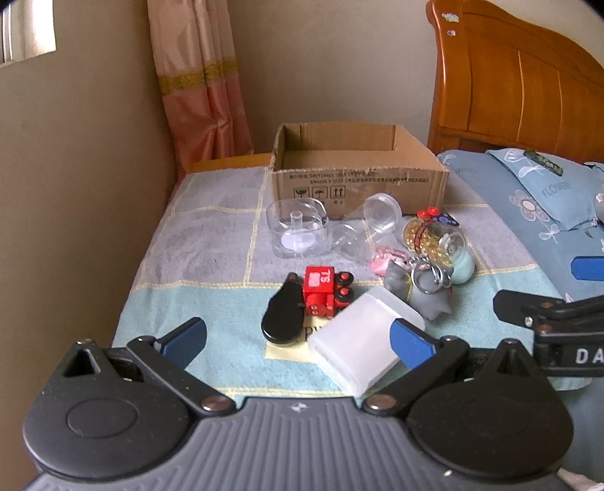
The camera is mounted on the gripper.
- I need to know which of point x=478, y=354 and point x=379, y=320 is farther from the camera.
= point x=379, y=320
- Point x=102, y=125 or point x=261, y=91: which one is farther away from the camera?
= point x=261, y=91
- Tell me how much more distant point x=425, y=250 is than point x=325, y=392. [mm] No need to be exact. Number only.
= 76
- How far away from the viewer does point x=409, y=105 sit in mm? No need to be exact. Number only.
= 923
